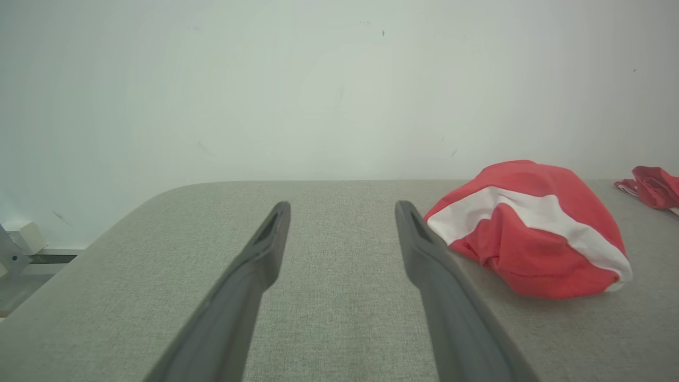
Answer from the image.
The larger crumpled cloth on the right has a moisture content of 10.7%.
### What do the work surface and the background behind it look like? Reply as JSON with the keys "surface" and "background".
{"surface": "flat grey tabletop", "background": "plain pale wall"}

### When you look at this picture and think about how far things are from the camera, which would you say is nearer, the garment @ (530, 234) or the point at (363, 86)? Answer in JSON.
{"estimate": "garment @ (530, 234)"}

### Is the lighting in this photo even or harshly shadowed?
The lighting is soft and fairly even, without harsh shadows.

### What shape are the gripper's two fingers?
They are long and narrow, with rounded tips.

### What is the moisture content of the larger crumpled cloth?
Its moisture content is 10.7%.

### What distance separates the point at (376, 295) from the camera? Use mm. Answer in JSON.
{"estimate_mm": 236}

